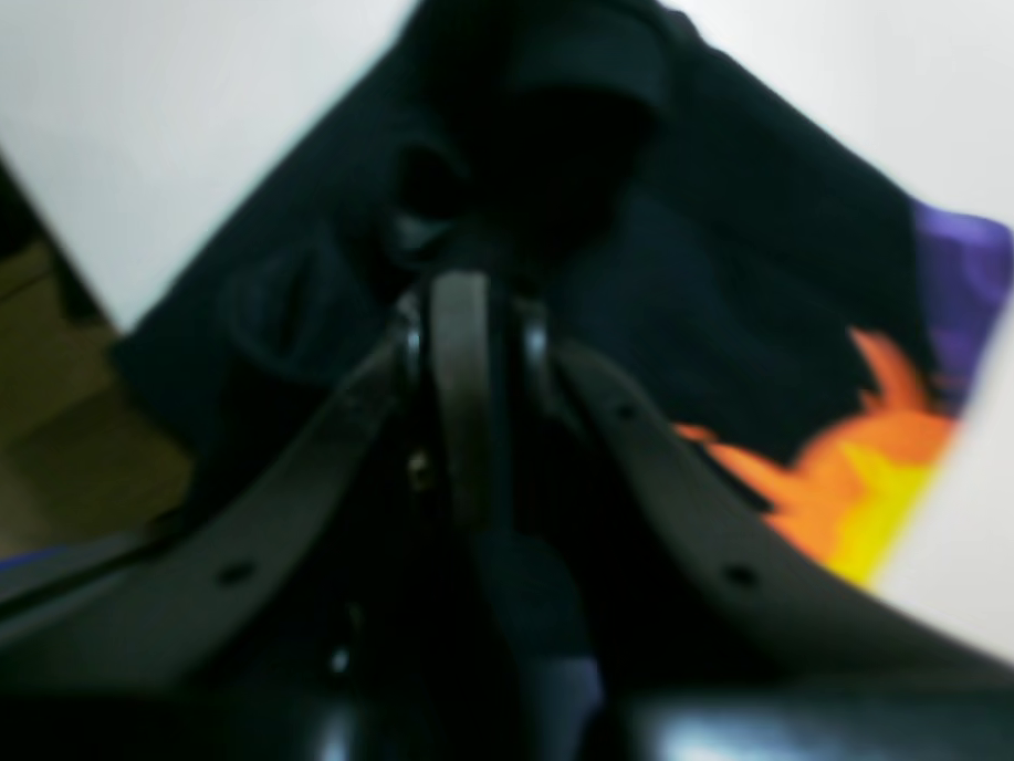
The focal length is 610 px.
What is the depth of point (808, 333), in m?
0.169
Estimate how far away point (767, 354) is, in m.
0.168
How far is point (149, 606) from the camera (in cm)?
5.4
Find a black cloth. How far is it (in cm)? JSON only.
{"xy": [552, 134], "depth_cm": 16.4}
